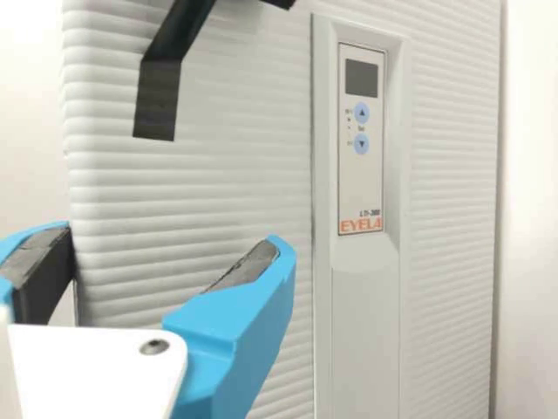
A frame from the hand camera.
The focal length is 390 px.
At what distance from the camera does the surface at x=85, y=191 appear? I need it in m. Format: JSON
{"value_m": 0.100}

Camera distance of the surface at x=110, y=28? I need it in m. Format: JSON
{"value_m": 0.101}

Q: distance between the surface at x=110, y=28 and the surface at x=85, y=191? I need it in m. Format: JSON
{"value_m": 0.042}

